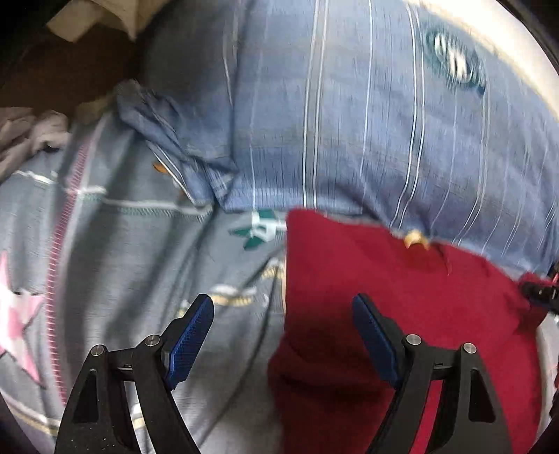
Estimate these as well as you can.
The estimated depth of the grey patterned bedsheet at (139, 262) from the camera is 16.9 centimeters.
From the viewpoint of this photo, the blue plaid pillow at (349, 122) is 24.1 centimeters away.
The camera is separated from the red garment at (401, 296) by 18.8 centimeters.
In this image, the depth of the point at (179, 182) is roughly 23.8 centimeters.
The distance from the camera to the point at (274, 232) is 26.8 centimeters.
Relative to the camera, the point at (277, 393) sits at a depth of 12.5 centimeters.
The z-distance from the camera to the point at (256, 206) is 30.0 centimeters.
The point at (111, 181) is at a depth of 16.1 centimeters.
